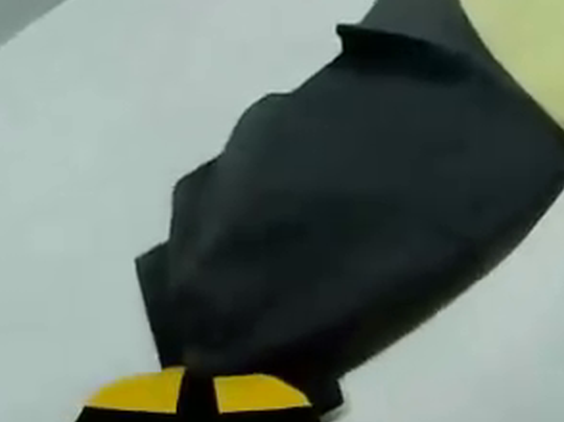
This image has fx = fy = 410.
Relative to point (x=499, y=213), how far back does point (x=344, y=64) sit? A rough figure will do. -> About 3 inches further away.
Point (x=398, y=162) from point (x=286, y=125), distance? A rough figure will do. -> Straight line: 2 inches.
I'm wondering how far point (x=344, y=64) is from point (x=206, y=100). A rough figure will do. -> Best guess: 3 inches.
